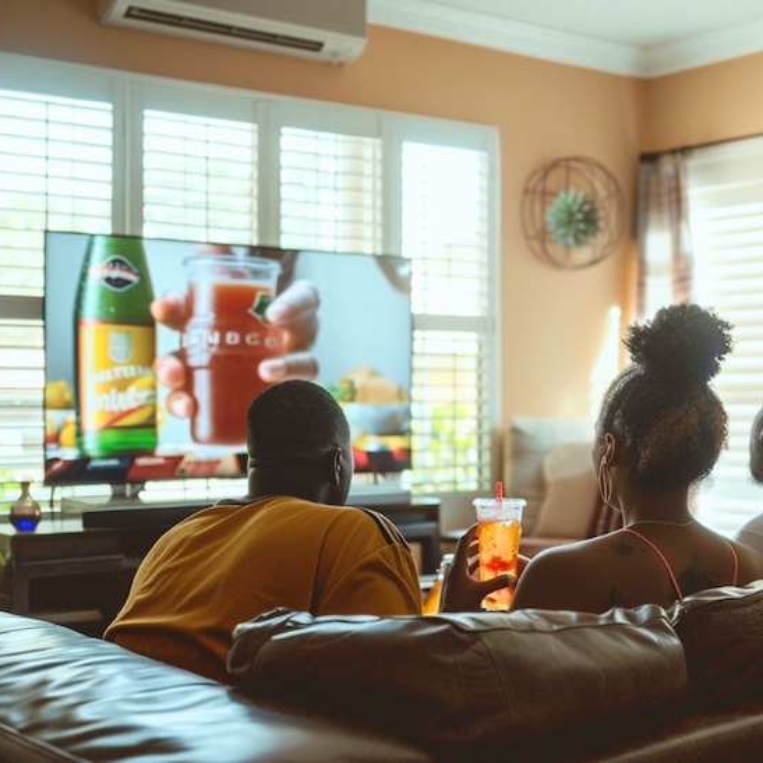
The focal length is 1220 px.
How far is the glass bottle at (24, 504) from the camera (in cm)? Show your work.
Endpoints: (29, 482), (11, 524)
True span ~ 15.6 cm
Span in pixels = sqrt((29 - 11)**2 + (524 - 482)**2) = 46 px
Depth = focal length * true span / span in pixels = 1220 * 15.6 / 46 = 413.7 cm
